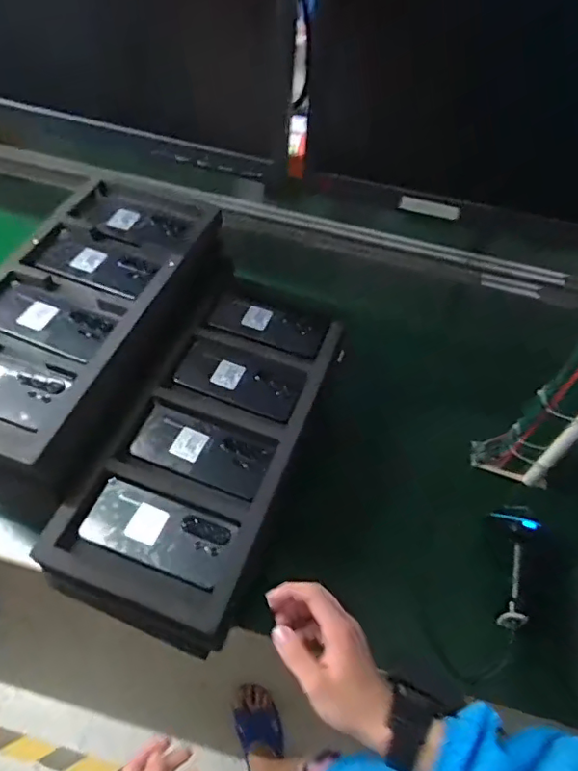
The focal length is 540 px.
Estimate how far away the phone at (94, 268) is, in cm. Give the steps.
Edge pixels: (48, 242), (152, 279)
True span across the view ≈ 15.8 cm
Span in the image = √((152 − 48)² + (279 − 242)²) = 110 px
Depth = focal length × true span ÷ span in the image = 540 × 15.8 ÷ 110 = 77.6 cm
